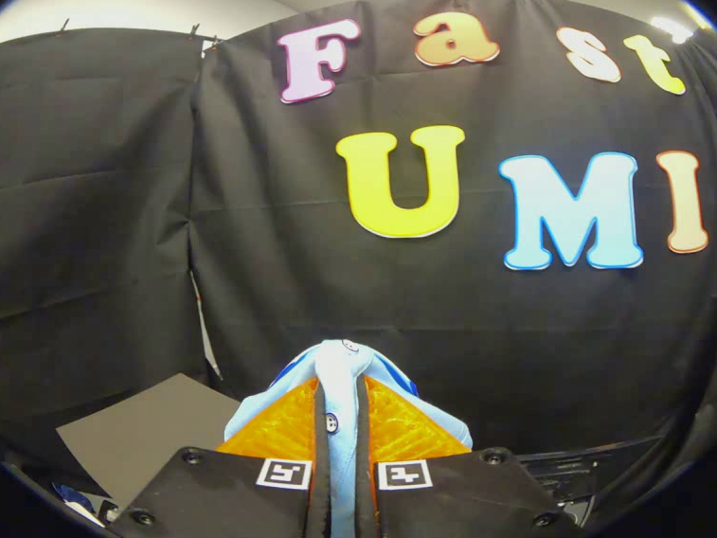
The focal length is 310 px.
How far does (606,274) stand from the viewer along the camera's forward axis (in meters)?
0.56

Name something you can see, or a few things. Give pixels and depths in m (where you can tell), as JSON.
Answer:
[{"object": "flat grey board", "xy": [144, 440], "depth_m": 0.297}, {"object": "light blue garment", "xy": [339, 374]}, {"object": "washing machine", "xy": [580, 469]}]

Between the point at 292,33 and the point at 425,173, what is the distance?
696 mm

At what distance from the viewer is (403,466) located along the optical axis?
66 millimetres

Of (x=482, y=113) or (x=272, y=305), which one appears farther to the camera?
(x=272, y=305)

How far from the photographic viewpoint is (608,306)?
0.56 metres

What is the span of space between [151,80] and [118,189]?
1.431 feet

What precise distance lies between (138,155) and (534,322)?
117.2 cm

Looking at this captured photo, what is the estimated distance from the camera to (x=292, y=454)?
0.07 m

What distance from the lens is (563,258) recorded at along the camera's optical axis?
0.60 metres

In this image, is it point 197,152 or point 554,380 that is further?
point 197,152

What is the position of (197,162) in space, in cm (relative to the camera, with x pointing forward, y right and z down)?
(80.1, -49.0, -36.7)

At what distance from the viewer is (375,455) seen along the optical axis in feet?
0.25

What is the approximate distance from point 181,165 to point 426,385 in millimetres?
1020

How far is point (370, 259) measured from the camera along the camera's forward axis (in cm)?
78.4

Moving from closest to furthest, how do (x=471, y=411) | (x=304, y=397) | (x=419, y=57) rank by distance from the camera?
1. (x=304, y=397)
2. (x=419, y=57)
3. (x=471, y=411)

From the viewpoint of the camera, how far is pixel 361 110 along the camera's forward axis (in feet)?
2.36

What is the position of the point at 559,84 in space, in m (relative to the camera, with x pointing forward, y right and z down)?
(0.510, 0.507, -0.513)
